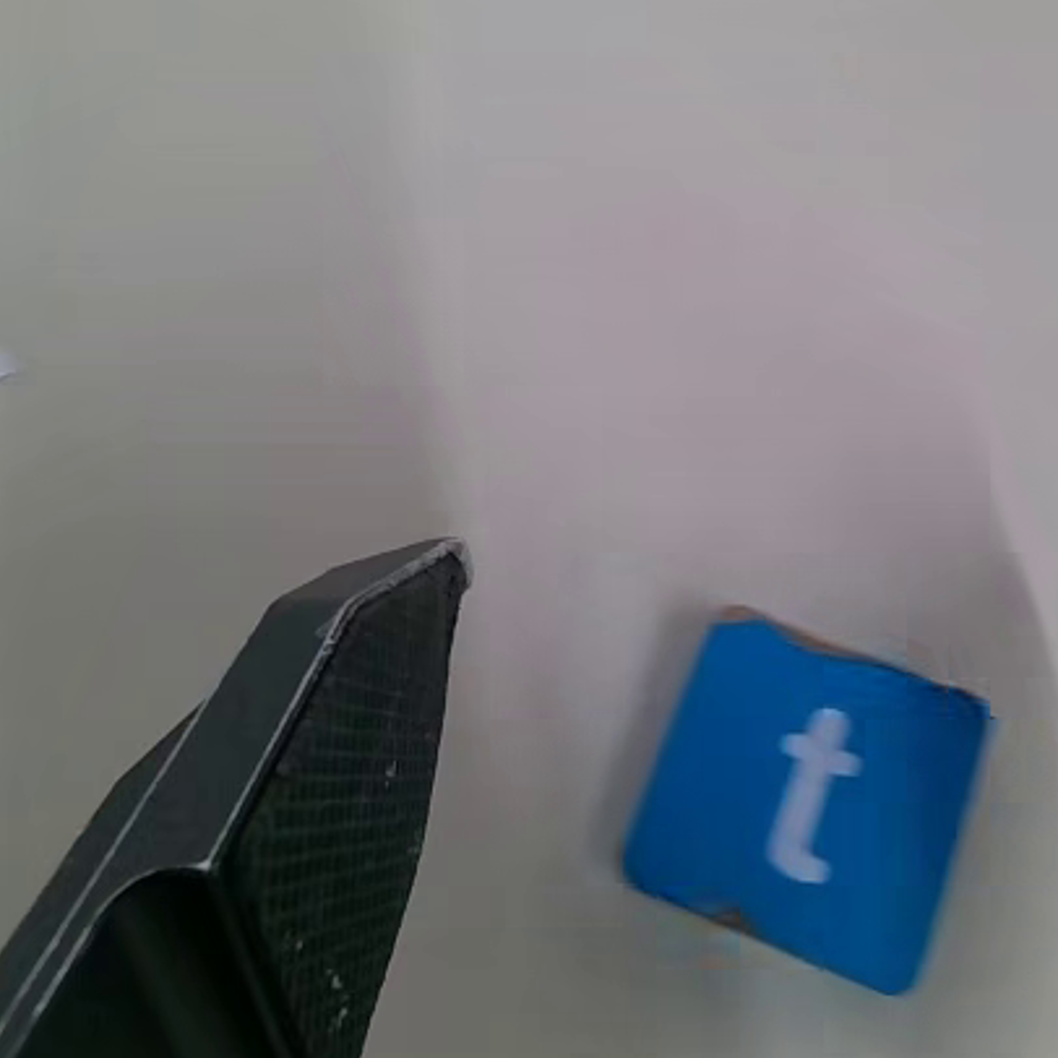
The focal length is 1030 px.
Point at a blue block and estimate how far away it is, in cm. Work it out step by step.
Pixel: (803, 803)
Edge pixels: (665, 747), (951, 852)
Size in pixels = √((951 − 665)² + (852 − 747)²) = 305 px
Physical size ≈ 3.0 cm
Depth = focal length × physical size ÷ size in pixels = 1030 × 3.0 ÷ 305 = 10.1 cm
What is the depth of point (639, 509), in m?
0.12
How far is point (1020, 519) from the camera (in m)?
0.12
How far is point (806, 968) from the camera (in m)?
0.10
